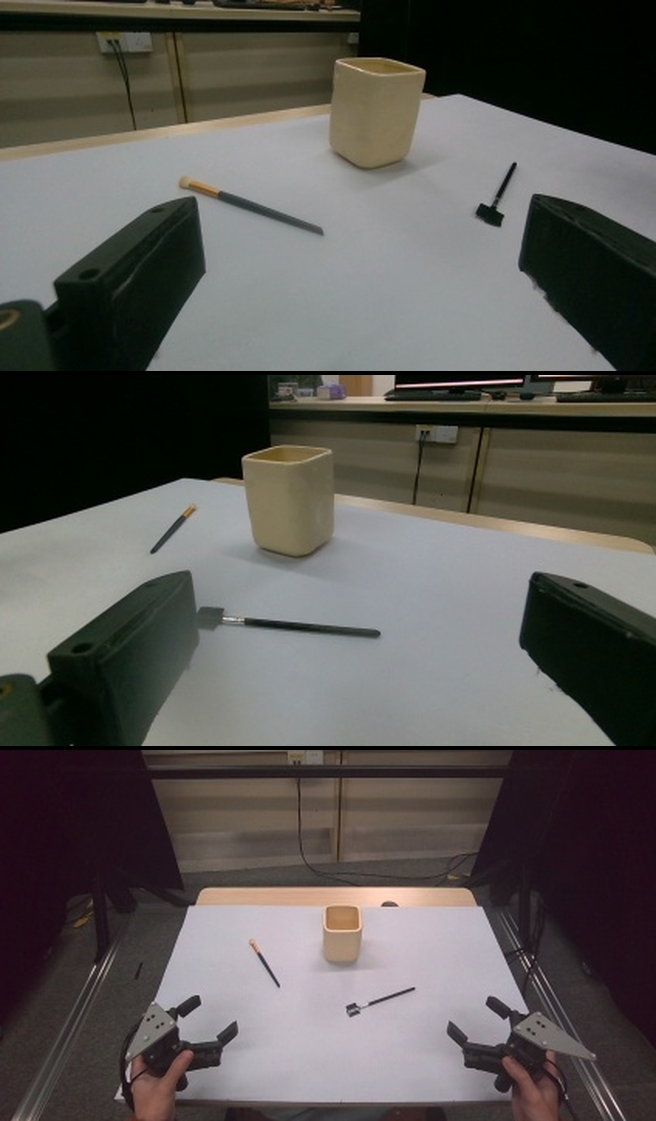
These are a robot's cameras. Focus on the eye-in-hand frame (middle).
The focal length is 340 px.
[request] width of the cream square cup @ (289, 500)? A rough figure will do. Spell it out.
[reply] Ninety-nine millimetres
